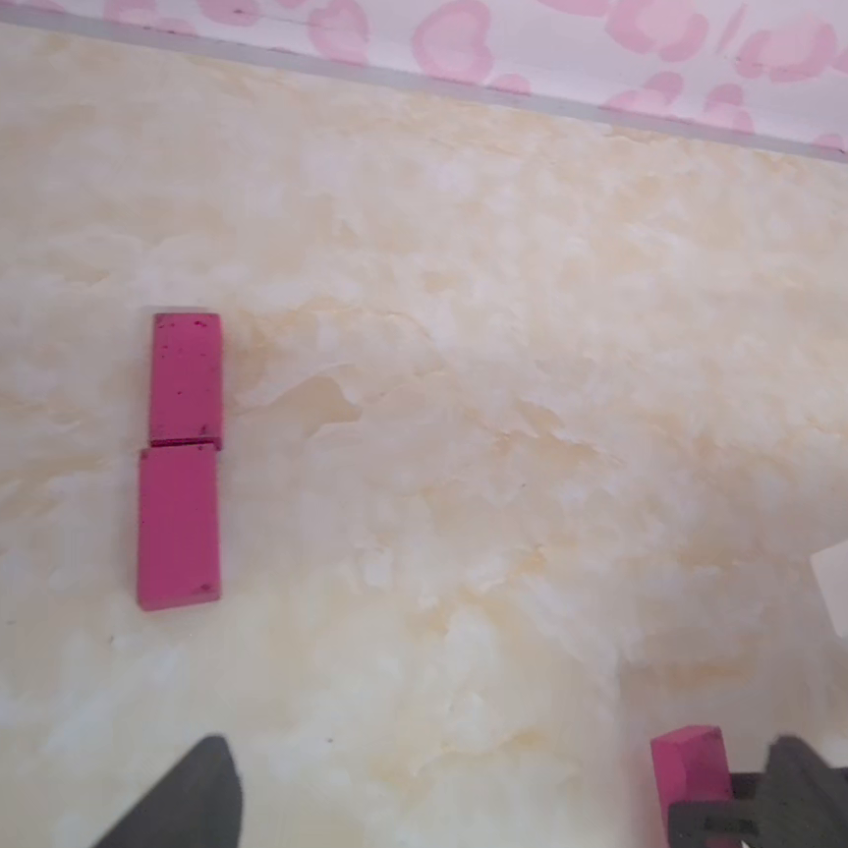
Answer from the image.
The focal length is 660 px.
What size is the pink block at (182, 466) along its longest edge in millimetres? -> 62
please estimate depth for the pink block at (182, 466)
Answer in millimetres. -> 276
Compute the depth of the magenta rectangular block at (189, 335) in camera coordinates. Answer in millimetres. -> 302
